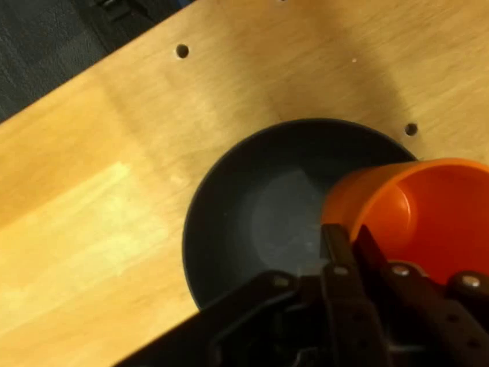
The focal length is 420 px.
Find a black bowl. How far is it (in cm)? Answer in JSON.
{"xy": [252, 223], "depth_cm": 33.4}
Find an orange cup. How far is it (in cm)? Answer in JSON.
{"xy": [442, 209], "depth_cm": 23.2}
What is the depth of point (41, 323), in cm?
37.4
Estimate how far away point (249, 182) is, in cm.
31.5
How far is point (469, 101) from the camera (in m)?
0.308
